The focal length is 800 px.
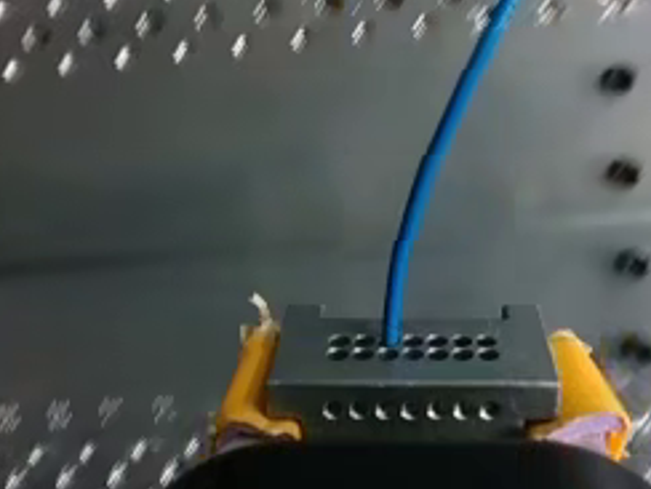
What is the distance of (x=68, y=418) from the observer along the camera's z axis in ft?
0.995

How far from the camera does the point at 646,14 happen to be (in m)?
0.243

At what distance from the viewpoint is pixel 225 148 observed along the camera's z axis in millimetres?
275

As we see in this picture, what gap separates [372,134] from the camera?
265 millimetres

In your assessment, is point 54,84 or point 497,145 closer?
point 497,145

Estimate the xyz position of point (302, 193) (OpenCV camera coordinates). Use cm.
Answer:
(-0.8, -1.7, 27.3)

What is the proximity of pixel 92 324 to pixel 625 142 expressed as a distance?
7.63 inches

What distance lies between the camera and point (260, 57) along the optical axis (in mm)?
267

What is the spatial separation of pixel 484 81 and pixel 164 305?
135 mm

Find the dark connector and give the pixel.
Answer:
(406, 367)

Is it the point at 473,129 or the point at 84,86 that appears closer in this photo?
the point at 473,129

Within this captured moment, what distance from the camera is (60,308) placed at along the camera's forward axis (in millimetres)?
296

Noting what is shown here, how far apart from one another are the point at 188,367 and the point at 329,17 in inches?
5.15

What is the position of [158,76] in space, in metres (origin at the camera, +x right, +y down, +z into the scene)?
(-0.055, -0.056, 0.275)

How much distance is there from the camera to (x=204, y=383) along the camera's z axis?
0.956 feet

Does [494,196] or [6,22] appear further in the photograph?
[6,22]

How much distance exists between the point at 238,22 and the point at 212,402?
0.432 ft

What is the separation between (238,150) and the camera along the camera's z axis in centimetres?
27.4
